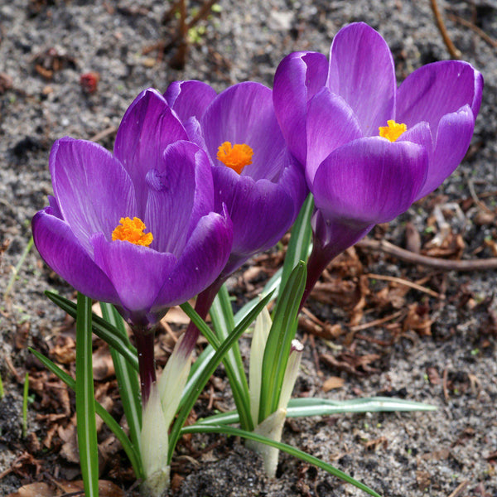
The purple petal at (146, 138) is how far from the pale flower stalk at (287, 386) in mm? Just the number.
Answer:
107
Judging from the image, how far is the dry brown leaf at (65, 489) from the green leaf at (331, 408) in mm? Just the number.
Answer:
107
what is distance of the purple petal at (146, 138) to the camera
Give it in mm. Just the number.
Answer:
326
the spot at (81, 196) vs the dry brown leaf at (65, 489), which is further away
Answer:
dry brown leaf at (65, 489)
